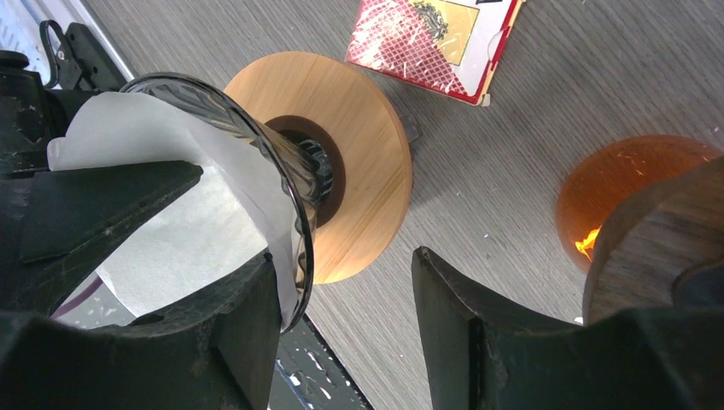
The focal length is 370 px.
Question: From this vantage point, how far off is pixel (x=289, y=84)? Tell me briefly.
Answer: The z-distance from the camera to pixel (x=289, y=84) is 182 mm.

Question: From this vantage point, how far off is pixel (x=454, y=104)? Tell me briefly.
Answer: The z-distance from the camera to pixel (x=454, y=104) is 240 mm.

Question: From this vantage point, how far off is pixel (x=34, y=48)? Tell me briefly.
Answer: The z-distance from the camera to pixel (x=34, y=48) is 395 mm.

